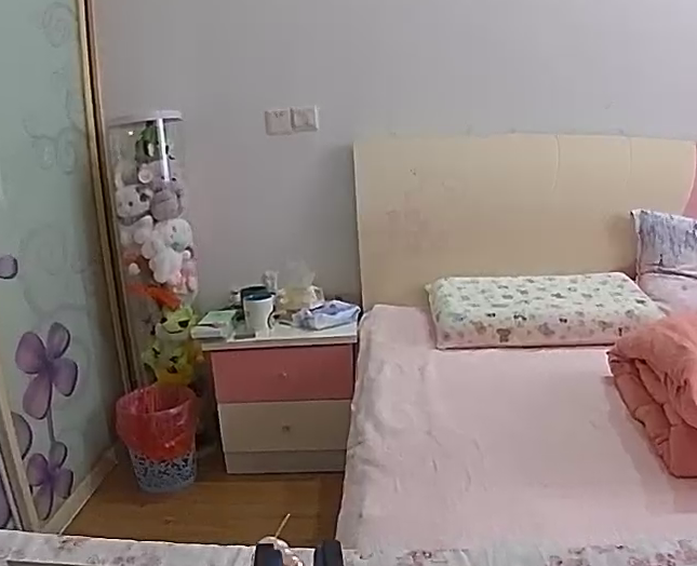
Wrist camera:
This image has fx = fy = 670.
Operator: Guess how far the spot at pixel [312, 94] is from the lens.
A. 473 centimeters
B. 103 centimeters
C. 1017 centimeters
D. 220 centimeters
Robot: D
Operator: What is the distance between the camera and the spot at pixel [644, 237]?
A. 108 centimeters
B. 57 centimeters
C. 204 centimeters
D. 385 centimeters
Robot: C
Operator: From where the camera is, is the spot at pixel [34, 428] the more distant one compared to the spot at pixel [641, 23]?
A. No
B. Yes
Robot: A
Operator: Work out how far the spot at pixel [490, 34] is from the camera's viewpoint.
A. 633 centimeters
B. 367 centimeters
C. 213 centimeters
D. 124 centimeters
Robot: C
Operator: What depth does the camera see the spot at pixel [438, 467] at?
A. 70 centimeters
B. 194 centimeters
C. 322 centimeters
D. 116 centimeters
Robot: D
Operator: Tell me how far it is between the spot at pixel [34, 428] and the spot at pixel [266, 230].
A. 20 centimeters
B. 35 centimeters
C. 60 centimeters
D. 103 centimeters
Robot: D
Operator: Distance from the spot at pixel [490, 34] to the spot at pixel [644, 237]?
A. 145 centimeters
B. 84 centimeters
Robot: B
